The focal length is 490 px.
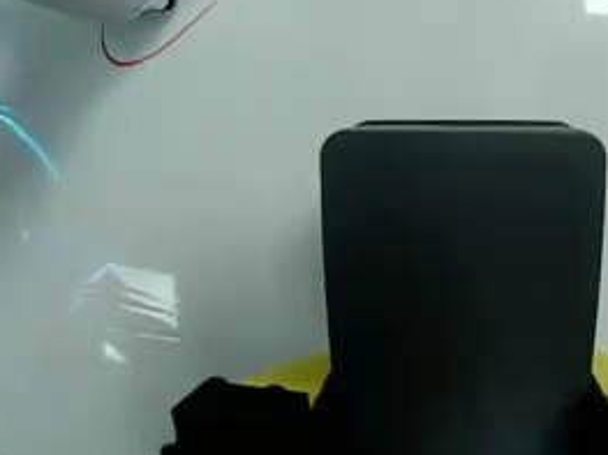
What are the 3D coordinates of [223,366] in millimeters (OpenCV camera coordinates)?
(-34, 54, 186)

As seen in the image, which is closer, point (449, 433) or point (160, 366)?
point (449, 433)

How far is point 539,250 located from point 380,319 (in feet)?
0.10

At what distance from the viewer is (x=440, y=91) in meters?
0.14

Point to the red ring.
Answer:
[156, 35]

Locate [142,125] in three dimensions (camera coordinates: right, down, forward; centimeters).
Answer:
(-6.5, -3.7, 18.0)

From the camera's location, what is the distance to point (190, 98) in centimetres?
17.1

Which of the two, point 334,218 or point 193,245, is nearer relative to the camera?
point 334,218

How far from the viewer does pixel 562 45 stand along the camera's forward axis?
0.13 m

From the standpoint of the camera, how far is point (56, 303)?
0.21 m

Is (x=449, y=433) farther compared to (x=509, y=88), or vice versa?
(x=509, y=88)

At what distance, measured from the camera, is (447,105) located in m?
0.14

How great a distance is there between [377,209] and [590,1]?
111mm

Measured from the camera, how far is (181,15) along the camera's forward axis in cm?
16.8

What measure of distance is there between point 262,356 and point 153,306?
50 mm

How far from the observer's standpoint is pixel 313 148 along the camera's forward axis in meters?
0.16

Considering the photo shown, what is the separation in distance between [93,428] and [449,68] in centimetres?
23.5

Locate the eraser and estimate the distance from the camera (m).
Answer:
(463,331), 0.079 m

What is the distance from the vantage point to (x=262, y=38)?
0.16 metres
